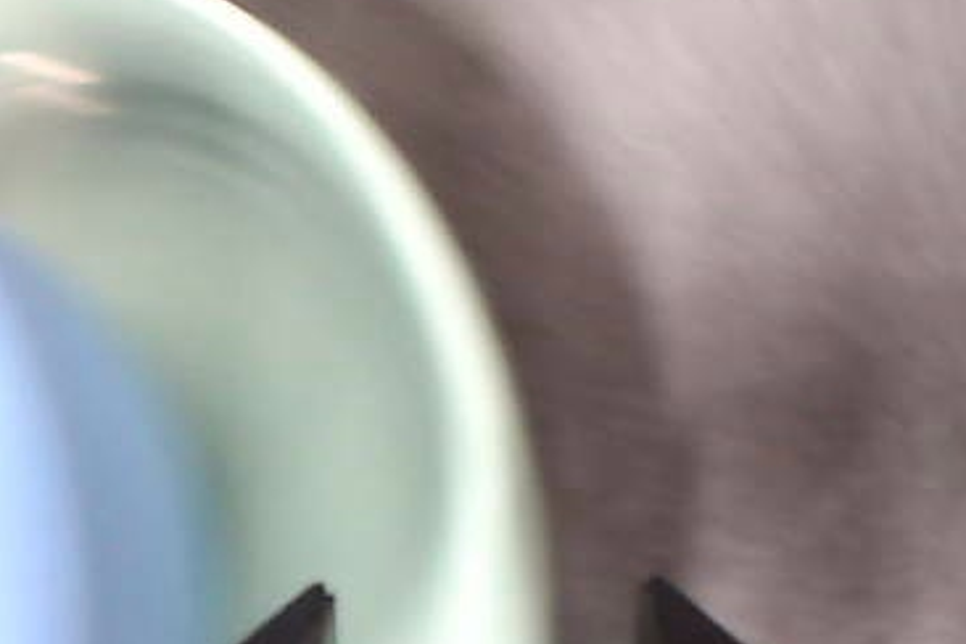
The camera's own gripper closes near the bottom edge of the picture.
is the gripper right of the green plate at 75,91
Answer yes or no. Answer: yes
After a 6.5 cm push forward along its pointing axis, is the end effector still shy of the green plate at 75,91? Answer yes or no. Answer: yes
